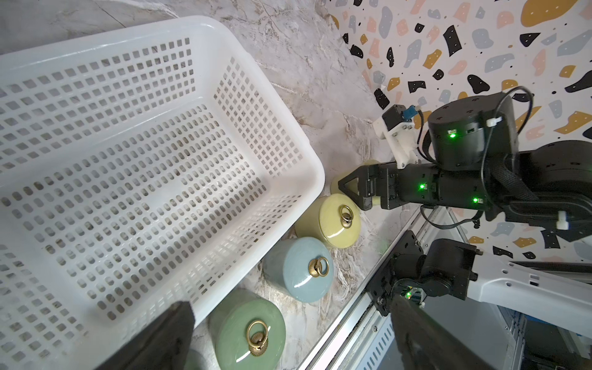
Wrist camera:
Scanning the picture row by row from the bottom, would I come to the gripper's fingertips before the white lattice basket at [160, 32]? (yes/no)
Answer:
Yes.
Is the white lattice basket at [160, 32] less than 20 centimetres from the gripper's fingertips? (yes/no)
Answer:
No.
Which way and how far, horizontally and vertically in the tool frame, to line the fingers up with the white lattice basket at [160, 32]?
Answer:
Left: 14.5 centimetres / up: 13.2 centimetres.
